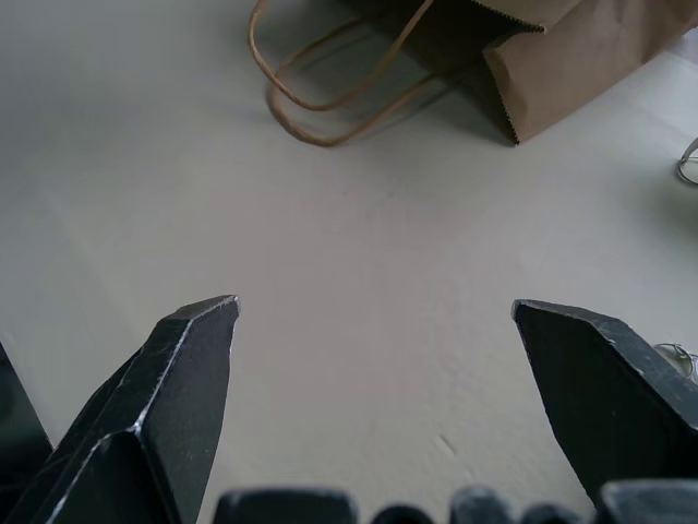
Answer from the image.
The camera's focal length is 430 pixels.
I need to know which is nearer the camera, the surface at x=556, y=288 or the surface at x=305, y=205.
surface at x=556, y=288

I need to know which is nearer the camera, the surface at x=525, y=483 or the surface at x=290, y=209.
surface at x=525, y=483

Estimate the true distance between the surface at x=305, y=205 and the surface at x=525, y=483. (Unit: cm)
15.6

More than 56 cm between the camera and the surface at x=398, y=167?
no

